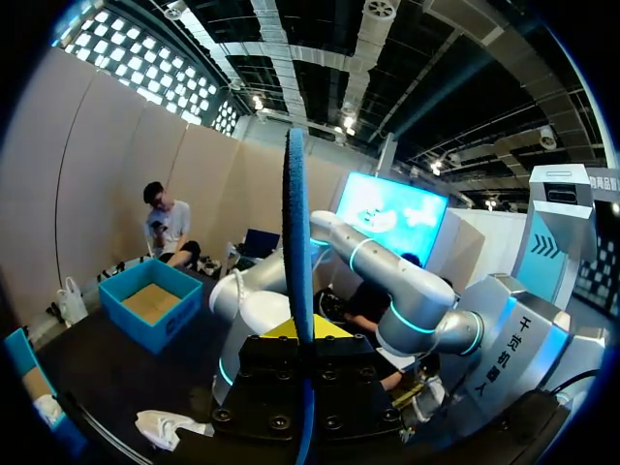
lens-to-surface at [272, 245] distance: 6.4 ft.
camera range to the surface at [194, 207]: 7.9 ft.
the surface at [410, 108] z-depth: 13.0 ft.
